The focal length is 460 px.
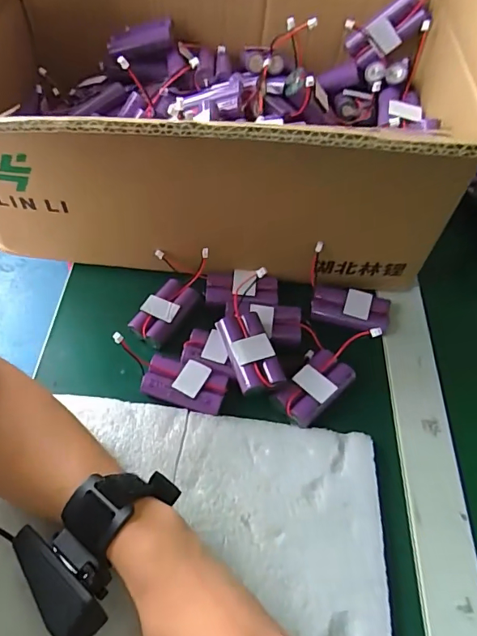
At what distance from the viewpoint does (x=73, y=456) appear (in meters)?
0.270

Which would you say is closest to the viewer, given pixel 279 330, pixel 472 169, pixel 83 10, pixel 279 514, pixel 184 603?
pixel 184 603

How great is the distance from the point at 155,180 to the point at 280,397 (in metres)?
0.196

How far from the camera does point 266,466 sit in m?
0.337

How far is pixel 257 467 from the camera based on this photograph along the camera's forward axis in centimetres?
33.5

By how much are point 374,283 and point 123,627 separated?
0.347 meters

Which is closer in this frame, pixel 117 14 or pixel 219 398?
pixel 219 398

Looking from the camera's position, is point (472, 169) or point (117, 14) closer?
point (472, 169)

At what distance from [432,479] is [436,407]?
6.0 cm

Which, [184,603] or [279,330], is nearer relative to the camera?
[184,603]

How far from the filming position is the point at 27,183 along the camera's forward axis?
0.359 meters

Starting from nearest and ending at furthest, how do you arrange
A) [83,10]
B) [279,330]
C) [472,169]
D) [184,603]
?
[184,603]
[472,169]
[279,330]
[83,10]

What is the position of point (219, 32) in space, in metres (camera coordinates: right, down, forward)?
(-0.028, -0.294, 0.494)

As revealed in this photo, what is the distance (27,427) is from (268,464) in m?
0.172

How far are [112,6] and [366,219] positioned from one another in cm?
34.0

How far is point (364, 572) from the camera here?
0.302 meters

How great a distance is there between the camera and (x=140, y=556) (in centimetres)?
23.0

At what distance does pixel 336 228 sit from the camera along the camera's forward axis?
1.301 ft

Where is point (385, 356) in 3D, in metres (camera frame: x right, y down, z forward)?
(0.121, 0.037, 0.425)

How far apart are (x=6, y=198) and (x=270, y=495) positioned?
0.326 meters

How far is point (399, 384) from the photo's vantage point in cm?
40.9

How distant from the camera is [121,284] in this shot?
1.441 ft

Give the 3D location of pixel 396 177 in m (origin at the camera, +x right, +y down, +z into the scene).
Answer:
(0.107, -0.099, 0.360)
